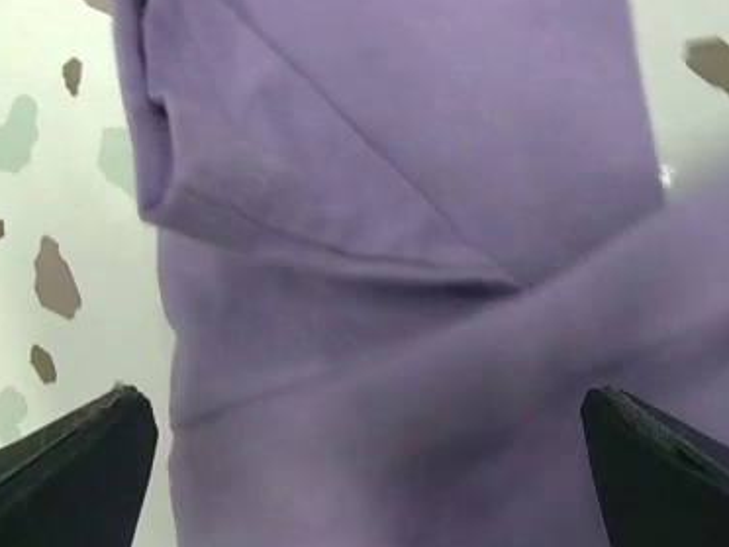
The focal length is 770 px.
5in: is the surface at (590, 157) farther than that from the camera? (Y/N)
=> Y.
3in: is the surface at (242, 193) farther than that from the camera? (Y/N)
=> Y.
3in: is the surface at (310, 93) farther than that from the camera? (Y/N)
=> Y.
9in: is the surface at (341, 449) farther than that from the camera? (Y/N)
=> N.
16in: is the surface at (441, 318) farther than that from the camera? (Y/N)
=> N.
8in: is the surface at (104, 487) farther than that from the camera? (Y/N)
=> N.
